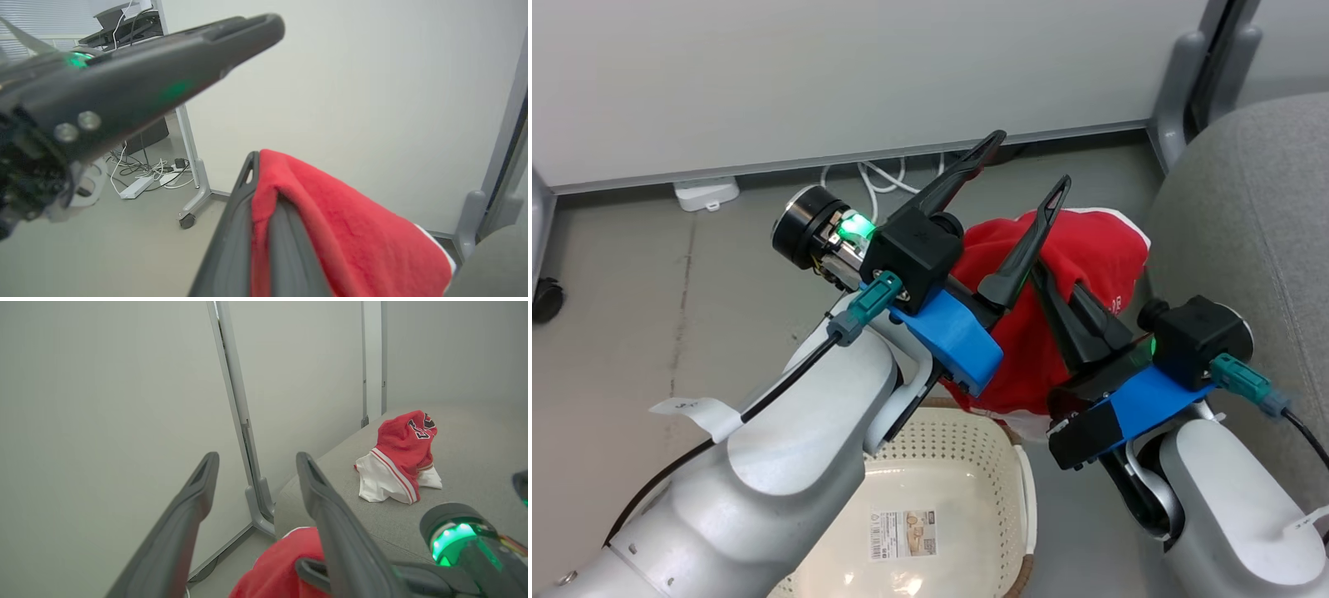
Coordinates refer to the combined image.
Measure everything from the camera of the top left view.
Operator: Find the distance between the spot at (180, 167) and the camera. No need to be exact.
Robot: about 1.36 m
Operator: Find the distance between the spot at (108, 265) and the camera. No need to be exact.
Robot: about 0.72 m
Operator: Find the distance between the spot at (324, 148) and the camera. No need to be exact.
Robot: about 0.65 m
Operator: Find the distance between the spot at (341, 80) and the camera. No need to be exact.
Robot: about 0.55 m
